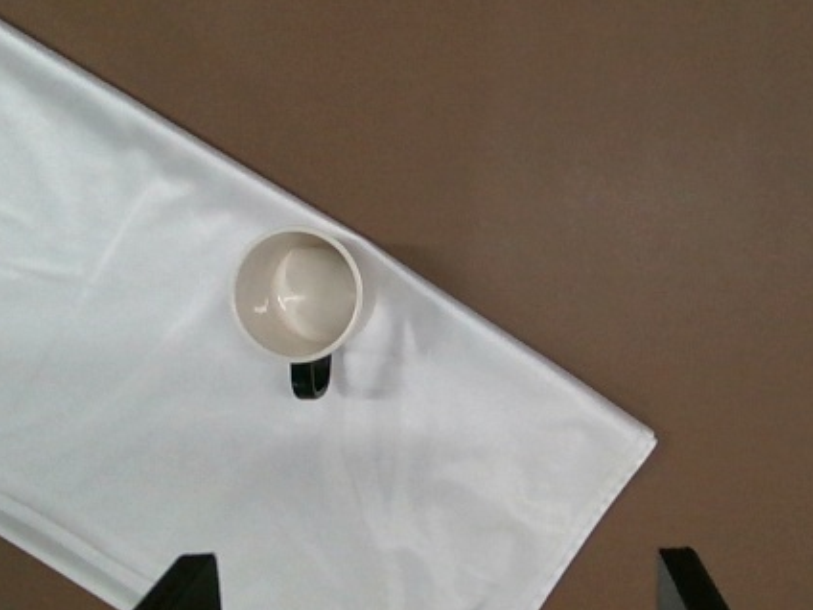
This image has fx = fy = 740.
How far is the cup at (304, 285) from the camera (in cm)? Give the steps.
Physical size ≈ 10.1 cm
Edges: (270, 352), (330, 236)
Size in pixels = √((330 - 270)² + (352 - 236)²) = 131 px
Depth = focal length · physical size / size in pixels = 740 · 10.1 / 131 = 57.1 cm
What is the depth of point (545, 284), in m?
0.597
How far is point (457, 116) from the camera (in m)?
0.597
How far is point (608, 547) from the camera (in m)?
0.599
